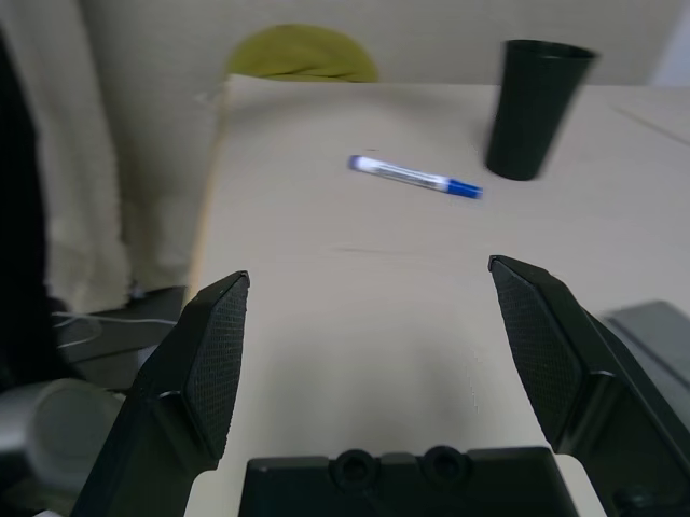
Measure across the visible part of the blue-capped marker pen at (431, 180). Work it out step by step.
Physical size ≈ 12.1 cm
Edges: (350, 161), (480, 193)
Size in pixels = √((480 - 350)² + (193 - 161)²) = 134 px
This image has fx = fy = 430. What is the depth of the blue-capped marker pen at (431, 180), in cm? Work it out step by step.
Distance = focal length · physical size / size in pixels = 430 · 12.1 / 134 = 38.8 cm
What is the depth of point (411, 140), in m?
0.464
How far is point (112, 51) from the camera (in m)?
0.828
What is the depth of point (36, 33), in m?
0.737
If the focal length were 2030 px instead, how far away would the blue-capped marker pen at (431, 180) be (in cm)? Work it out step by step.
Distance = focal length · physical size / size in pixels = 2030 · 12.1 / 134 = 183.3 cm
